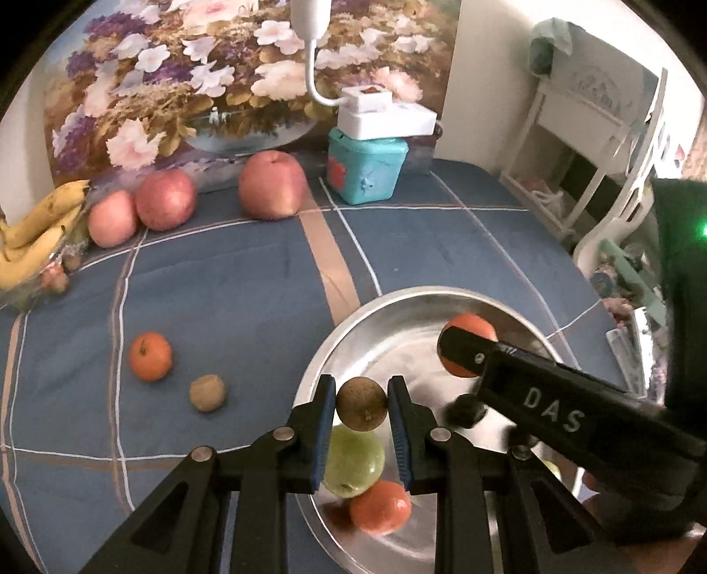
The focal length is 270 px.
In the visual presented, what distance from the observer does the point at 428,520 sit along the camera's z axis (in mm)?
136

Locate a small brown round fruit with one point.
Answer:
[361, 404]

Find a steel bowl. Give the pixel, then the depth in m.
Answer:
[411,298], 0.200 m

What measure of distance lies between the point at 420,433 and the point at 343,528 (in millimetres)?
94

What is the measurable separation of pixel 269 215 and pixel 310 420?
0.230 m

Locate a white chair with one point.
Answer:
(623,196)

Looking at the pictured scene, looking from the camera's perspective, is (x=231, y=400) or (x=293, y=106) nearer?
(x=231, y=400)

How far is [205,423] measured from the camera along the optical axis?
0.492ft

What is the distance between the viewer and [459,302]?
0.212m

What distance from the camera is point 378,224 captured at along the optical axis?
0.288m

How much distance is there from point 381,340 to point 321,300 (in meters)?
0.058

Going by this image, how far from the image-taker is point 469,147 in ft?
1.502

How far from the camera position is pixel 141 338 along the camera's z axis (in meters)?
0.149

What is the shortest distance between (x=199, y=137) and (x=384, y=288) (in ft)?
0.935

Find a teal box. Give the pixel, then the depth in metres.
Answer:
[367,166], 0.268 metres

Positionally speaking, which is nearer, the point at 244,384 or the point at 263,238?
the point at 244,384

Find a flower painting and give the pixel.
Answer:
(212, 75)

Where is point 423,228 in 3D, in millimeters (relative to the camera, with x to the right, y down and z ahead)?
(77, -94, 299)

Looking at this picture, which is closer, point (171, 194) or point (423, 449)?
point (423, 449)

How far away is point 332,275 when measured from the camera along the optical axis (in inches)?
9.04

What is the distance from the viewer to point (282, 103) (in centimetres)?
24.9

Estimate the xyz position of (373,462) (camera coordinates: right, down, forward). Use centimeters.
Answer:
(0.8, 7.9, 12.5)

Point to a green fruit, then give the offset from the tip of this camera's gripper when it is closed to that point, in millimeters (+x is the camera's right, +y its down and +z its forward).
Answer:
(356, 462), offset (0, 42, -9)
